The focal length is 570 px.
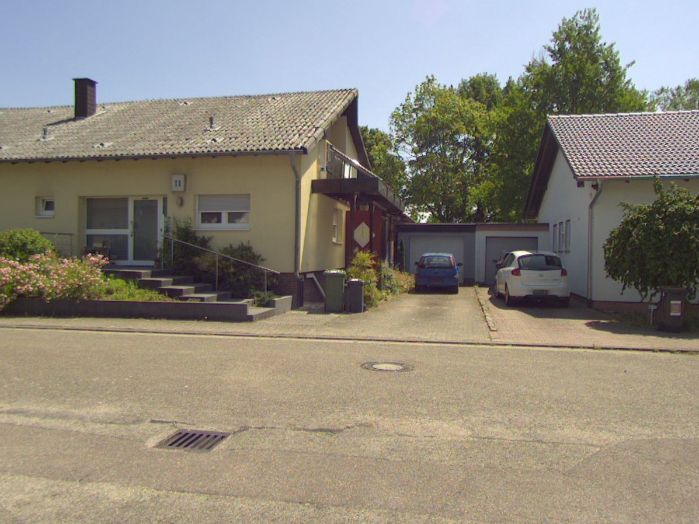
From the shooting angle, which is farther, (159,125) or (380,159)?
(380,159)

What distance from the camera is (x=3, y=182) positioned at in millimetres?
17335

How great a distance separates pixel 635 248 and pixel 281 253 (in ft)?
28.2

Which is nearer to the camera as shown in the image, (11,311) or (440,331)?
(440,331)

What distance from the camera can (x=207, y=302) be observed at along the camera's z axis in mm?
12541

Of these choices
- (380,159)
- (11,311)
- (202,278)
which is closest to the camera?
(11,311)

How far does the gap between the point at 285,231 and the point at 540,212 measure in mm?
15587

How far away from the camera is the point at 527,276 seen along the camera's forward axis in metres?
16.6

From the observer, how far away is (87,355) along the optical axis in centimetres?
782

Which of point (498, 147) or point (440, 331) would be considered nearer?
point (440, 331)

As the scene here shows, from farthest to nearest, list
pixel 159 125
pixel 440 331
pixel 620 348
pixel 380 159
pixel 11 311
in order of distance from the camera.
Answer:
pixel 380 159 → pixel 159 125 → pixel 11 311 → pixel 440 331 → pixel 620 348

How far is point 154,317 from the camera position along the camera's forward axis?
12061mm

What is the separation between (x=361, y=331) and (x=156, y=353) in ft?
13.0

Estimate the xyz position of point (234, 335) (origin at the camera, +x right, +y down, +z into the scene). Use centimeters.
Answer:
(-205, 125, 1015)

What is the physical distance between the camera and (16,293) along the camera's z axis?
41.9ft

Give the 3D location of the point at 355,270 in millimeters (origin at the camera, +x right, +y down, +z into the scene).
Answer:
(143, 221, 15752)

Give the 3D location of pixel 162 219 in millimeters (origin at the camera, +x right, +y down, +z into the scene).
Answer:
(-5266, -1155, 15841)

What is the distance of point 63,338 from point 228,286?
5.62 m

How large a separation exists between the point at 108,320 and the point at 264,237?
5400 mm

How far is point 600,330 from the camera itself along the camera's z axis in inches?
459

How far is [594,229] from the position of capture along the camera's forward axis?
1656 centimetres

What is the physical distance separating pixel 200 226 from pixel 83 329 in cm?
629

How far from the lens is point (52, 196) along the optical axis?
16969mm
